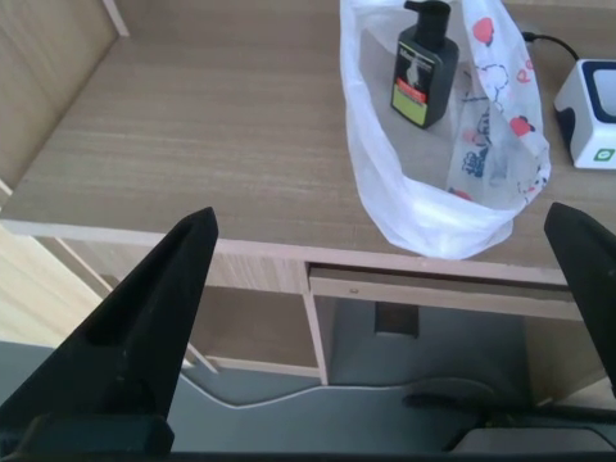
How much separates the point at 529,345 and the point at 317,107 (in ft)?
2.863

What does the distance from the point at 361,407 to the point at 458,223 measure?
804 mm

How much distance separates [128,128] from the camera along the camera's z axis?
0.536 m

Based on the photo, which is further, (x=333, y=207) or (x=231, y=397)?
(x=231, y=397)

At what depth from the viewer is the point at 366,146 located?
1.240 feet

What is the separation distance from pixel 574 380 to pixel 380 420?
1.432ft

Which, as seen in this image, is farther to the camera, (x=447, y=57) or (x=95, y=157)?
(x=95, y=157)

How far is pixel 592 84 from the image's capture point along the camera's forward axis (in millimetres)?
447

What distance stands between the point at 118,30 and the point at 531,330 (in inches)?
42.54

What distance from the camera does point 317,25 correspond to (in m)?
0.649

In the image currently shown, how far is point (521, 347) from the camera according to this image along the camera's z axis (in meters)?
1.067

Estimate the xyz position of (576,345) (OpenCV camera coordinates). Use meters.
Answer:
(0.542, 0.232, 0.813)

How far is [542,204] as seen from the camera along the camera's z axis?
44.1 centimetres

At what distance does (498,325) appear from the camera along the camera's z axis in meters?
1.104

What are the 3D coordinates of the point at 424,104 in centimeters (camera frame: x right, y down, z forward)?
(13.3, -14.4, 48.0)

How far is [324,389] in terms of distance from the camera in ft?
3.436

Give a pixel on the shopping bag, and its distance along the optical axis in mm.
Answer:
(443,193), 330 mm

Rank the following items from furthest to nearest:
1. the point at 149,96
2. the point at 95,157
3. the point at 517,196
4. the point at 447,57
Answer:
1. the point at 149,96
2. the point at 95,157
3. the point at 447,57
4. the point at 517,196
